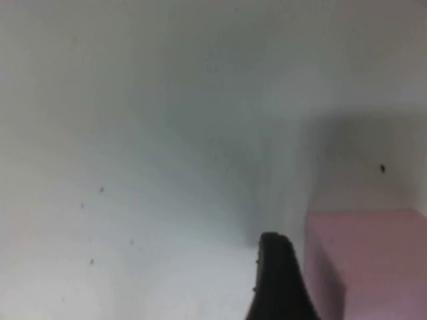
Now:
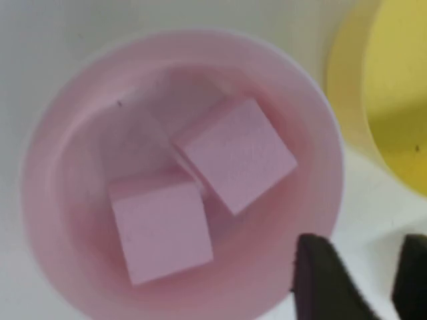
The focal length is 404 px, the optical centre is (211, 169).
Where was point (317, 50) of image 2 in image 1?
out of view
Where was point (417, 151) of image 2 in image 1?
out of view
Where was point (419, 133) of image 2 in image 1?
out of view
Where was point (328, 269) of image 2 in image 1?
on the gripper
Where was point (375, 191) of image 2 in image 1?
out of view
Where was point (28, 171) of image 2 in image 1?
out of view
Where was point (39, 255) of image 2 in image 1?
out of view
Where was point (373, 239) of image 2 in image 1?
out of view
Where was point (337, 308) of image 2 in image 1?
on the gripper
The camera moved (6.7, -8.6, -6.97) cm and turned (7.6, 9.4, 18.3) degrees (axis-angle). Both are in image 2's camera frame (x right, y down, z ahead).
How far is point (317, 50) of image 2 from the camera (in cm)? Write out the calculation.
Same point in image 1: out of view, so can't triangulate
Depth: about 20.7 cm
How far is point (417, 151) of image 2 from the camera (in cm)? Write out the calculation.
Same point in image 1: out of view, so can't triangulate
Depth: about 22.7 cm
